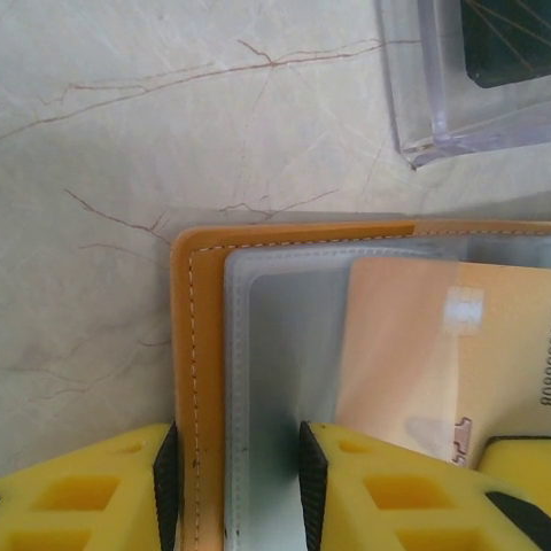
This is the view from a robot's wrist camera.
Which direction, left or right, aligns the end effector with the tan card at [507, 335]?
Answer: The tan card at [507, 335]? right.
